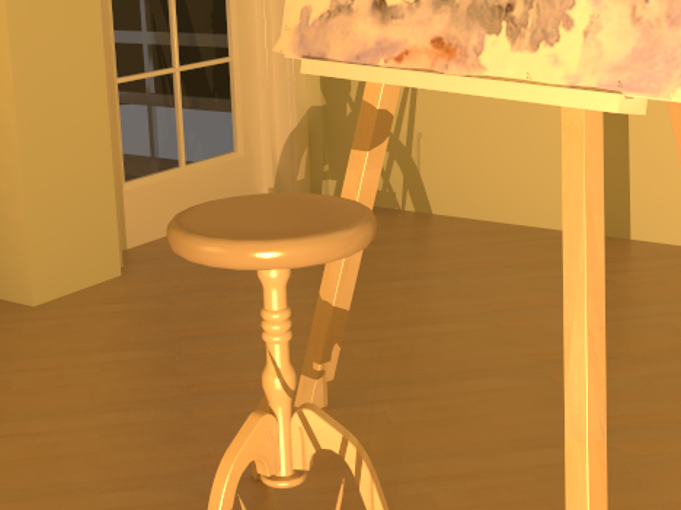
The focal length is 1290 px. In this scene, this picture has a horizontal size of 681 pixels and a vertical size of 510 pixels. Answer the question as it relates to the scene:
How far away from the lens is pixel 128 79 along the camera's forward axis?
397 centimetres

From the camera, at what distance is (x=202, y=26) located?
424cm

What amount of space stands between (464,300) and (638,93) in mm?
1493

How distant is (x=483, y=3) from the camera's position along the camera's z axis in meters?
2.26

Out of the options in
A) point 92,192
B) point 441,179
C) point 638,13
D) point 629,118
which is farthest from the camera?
point 441,179

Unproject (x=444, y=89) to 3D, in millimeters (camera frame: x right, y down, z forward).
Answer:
(186, -298, 2313)

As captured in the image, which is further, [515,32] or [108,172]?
[108,172]

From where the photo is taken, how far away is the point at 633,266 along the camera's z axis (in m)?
3.70

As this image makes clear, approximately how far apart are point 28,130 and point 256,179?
1.26m

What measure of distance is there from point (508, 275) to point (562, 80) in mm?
1577

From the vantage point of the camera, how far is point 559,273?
3.66 metres

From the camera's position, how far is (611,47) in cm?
206

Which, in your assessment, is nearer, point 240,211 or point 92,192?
point 240,211

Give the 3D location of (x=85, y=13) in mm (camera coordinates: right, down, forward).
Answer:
(-706, -668, 3520)

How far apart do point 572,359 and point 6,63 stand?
6.02 ft

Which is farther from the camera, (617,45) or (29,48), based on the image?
(29,48)

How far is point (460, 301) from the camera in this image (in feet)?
11.3

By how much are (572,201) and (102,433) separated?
110 centimetres

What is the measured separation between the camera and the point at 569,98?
210 cm

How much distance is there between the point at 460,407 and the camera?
9.01ft

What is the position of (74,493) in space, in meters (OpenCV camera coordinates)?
(-0.49, 0.44, 2.40)

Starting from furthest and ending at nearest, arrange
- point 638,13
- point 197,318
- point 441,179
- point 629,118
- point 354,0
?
point 441,179, point 629,118, point 197,318, point 354,0, point 638,13

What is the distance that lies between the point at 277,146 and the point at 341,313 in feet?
6.35
